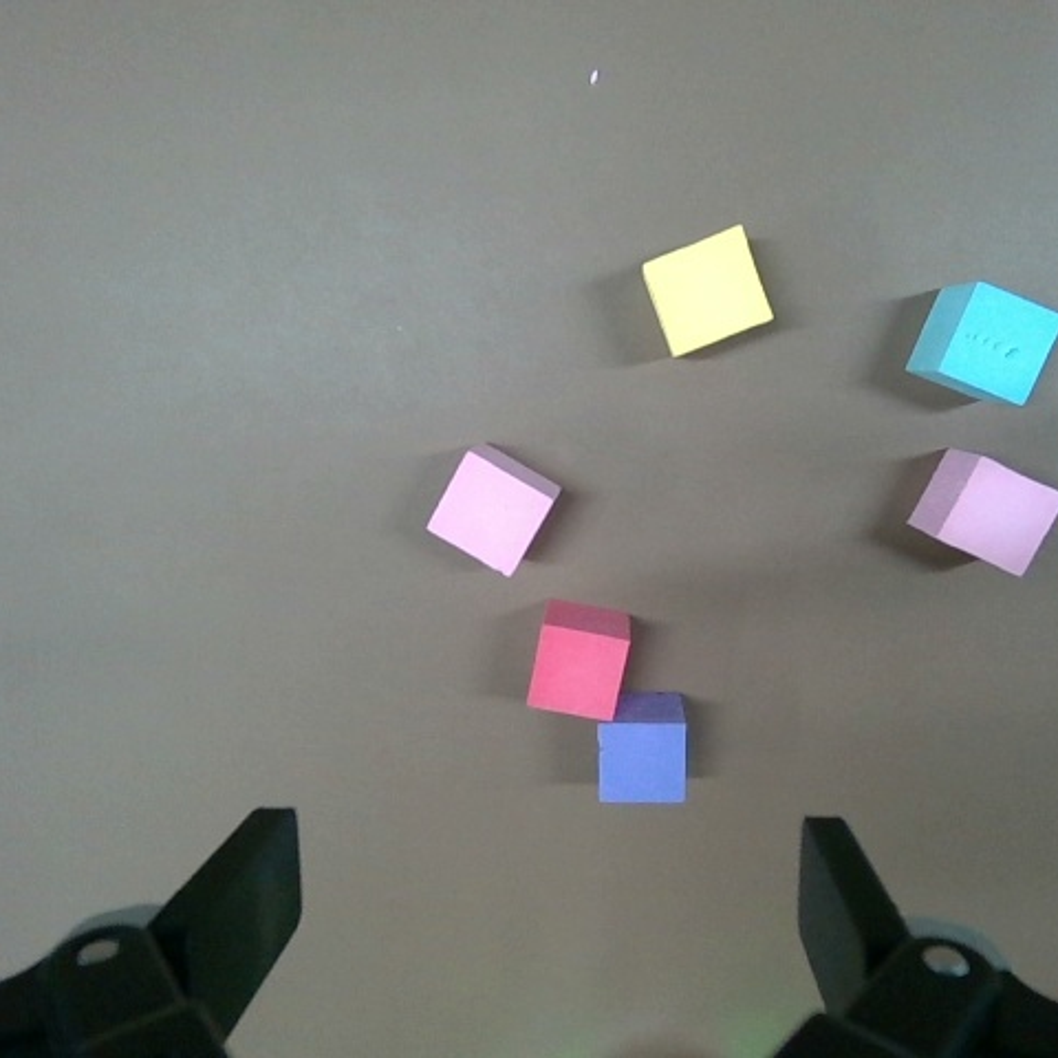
The 3D distance between the pink block at (x=981, y=508) and the cube at (x=708, y=292) comes to 22 cm.
From the image, the width of the cube at (x=708, y=292) is estimated at 6 cm.
A grasp on the pink block at (x=981, y=508) requires a jaw opening of about 8 cm.
From the image, the width of the blue block at (x=986, y=340) is estimated at 7 cm.
The blue block at (x=986, y=340) has a depth from the camera of 52 cm.
